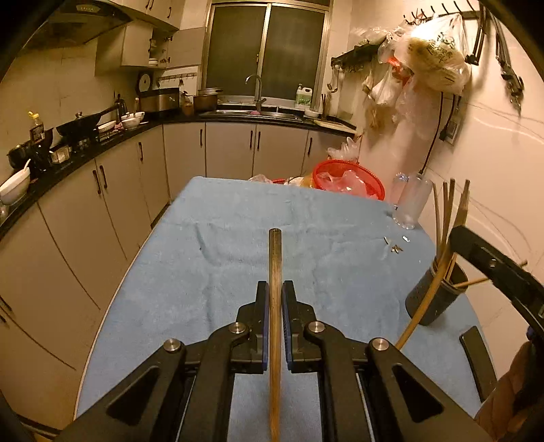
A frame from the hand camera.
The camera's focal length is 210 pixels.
Depth estimate for the blue table cloth at (x=218, y=252), please. Report lengths in inches. Number only.
14.0
Estimate how far the red basket at (x=347, y=180) lies from the wooden chopstick at (x=274, y=269) in the physical scene. Report lengths in inches. Number only.
29.9
By how much does the camera's distance to the red basket at (x=347, y=180) exceed its distance to the wooden chopstick at (x=274, y=269) (inches)? Number only.
26.0
